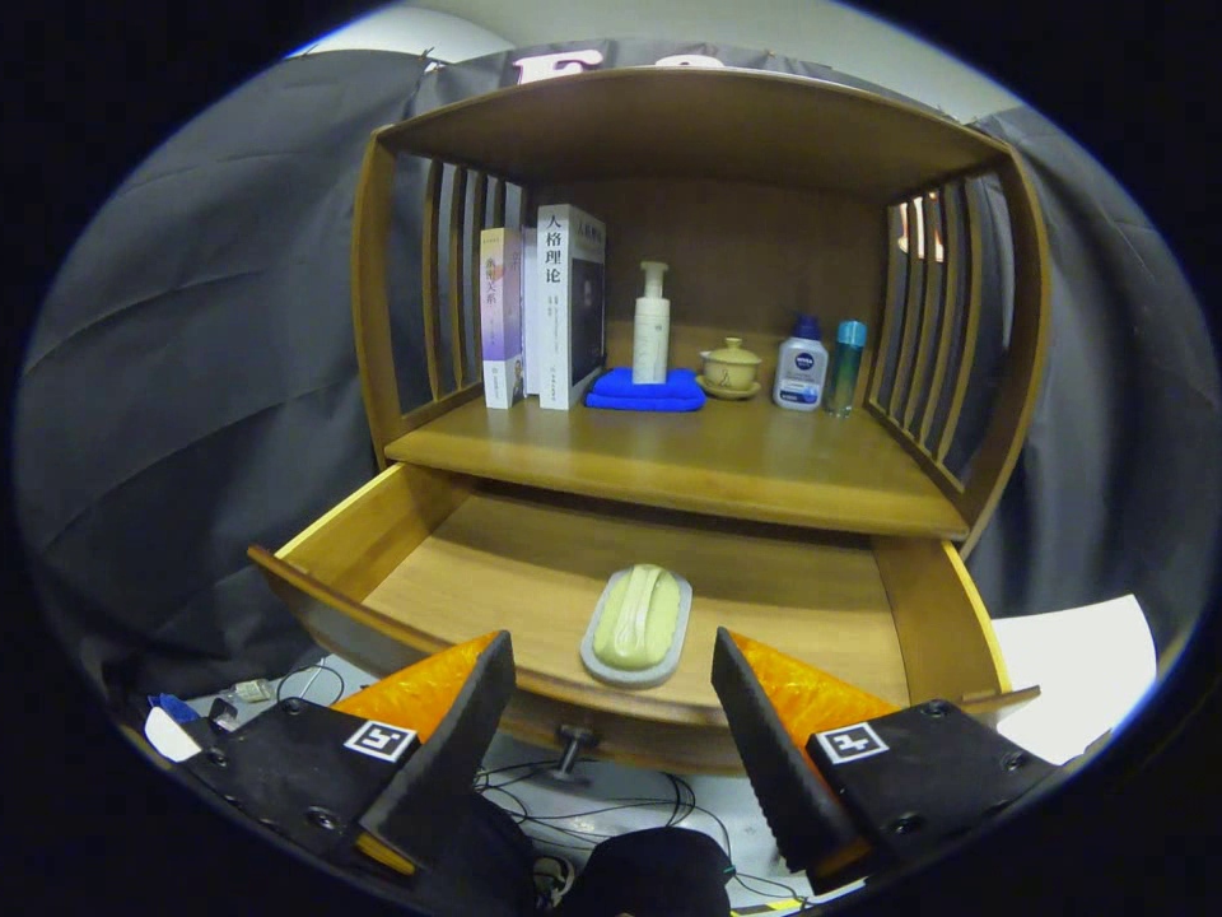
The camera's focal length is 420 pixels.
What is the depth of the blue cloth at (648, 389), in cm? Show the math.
Physical size: about 12.6 cm
Endpoints: (591, 388), (702, 390)
Size in the image = sqrt((702 - 591)^2 + (390 - 388)^2) = 111 px
Distance = focal length * physical size / size in the image = 420 * 12.6 / 111 = 47.7 cm
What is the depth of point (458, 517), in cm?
44.6
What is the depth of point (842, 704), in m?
0.082
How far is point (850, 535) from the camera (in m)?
0.435
